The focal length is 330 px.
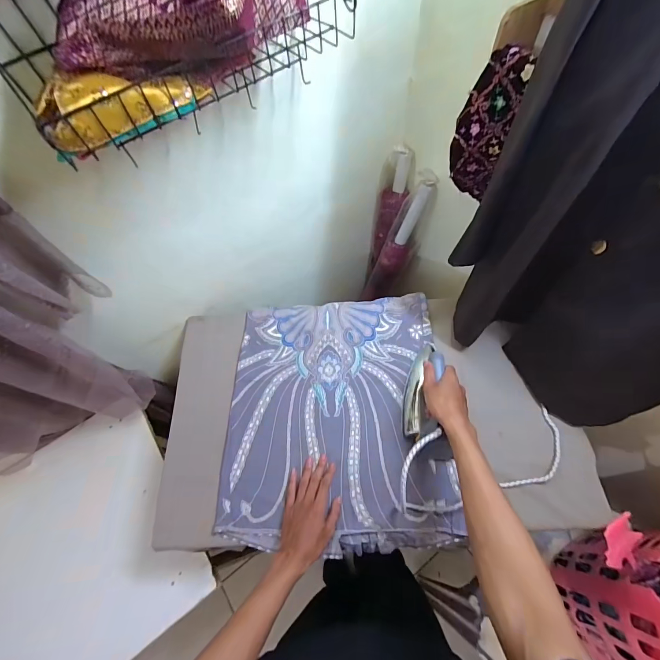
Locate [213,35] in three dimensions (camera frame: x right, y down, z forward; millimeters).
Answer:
(-123, -310, 351)

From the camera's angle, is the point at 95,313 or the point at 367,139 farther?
the point at 367,139

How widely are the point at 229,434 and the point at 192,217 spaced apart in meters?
0.432

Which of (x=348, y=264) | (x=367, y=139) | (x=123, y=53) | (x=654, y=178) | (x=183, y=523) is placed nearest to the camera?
(x=123, y=53)

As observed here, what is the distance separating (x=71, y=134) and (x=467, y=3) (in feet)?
2.333

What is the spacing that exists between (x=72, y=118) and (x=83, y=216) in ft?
0.640

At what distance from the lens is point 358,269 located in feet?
3.646

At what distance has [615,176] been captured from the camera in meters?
0.421

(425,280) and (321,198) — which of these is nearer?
(321,198)

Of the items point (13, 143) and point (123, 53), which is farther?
point (13, 143)

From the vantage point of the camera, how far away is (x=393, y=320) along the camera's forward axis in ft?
2.468

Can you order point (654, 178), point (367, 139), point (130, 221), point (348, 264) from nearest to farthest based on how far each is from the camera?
point (654, 178) → point (130, 221) → point (367, 139) → point (348, 264)

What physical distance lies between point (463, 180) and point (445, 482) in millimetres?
539

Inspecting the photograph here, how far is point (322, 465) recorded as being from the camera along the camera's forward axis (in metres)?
0.612

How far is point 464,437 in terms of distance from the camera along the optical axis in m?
0.472

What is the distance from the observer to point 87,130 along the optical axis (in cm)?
35.9

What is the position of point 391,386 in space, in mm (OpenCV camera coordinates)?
(125, 115, 683)

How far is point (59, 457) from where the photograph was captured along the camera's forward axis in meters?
0.780

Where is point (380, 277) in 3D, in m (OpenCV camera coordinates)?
(0.156, -0.164, 1.041)

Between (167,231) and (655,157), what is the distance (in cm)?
72.7

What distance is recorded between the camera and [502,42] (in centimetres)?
45.2

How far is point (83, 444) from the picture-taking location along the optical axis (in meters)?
0.807

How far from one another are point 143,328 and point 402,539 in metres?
0.690
